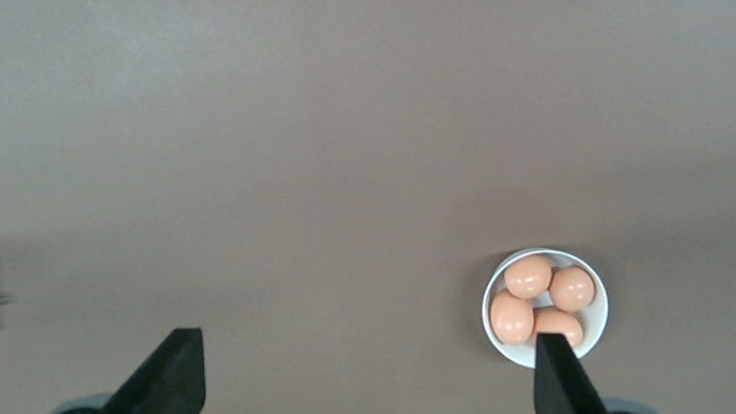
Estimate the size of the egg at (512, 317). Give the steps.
Actual size ≈ 4.4 cm
Endpoints: (512, 295), (512, 343)
Size in the image = 343 − 295 = 48 px
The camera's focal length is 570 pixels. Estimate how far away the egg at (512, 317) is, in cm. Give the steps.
Distance = focal length × actual size ÷ size in the image = 570 × 4.4 ÷ 48 = 52.2 cm
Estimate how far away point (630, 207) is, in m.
0.565
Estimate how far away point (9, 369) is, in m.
0.610
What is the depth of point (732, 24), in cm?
54.1
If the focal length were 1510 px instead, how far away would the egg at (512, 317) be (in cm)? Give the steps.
Distance = focal length × actual size ÷ size in the image = 1510 × 4.4 ÷ 48 = 138.4 cm
